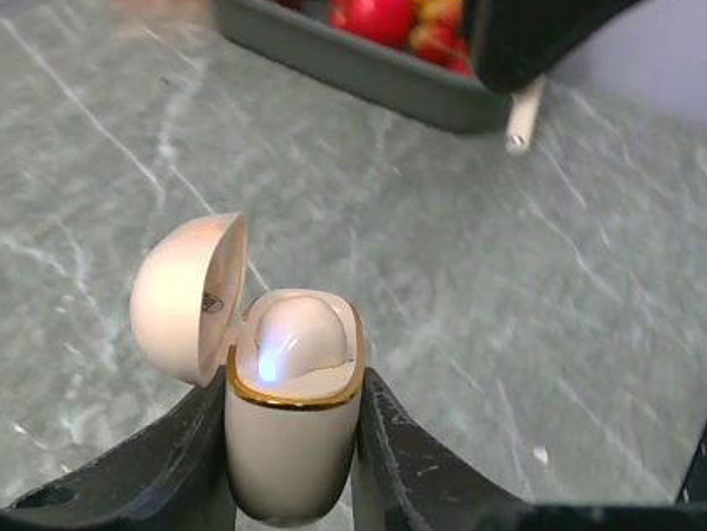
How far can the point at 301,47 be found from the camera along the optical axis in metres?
0.605

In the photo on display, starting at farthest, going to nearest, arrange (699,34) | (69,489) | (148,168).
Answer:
(699,34)
(148,168)
(69,489)

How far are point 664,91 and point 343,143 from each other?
36.4cm

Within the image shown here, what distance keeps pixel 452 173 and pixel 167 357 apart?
0.477 m

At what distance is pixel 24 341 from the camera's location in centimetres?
38.7

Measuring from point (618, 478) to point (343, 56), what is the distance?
40.1 centimetres

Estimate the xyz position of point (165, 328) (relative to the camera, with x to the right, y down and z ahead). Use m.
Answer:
(-0.028, 0.009, 0.095)

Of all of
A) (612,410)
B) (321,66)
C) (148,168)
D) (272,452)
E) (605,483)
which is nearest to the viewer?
(272,452)

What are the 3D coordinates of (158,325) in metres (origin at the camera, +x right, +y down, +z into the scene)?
(-0.029, 0.009, 0.096)

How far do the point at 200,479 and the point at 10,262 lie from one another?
39.4cm

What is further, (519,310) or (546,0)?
(519,310)

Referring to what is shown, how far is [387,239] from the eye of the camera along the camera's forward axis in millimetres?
487

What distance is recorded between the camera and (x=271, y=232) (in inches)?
18.82

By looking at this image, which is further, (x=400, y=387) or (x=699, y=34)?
(x=699, y=34)

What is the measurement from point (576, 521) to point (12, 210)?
502 mm

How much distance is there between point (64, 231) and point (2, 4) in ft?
1.219

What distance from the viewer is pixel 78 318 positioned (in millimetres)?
404

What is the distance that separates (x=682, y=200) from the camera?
1.850 ft

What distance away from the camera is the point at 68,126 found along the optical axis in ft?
1.766

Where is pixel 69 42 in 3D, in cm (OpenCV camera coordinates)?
(-27.2, -21.3, 62.7)

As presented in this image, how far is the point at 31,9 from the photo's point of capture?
664mm

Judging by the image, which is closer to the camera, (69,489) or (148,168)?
(69,489)

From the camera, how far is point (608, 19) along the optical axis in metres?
0.151
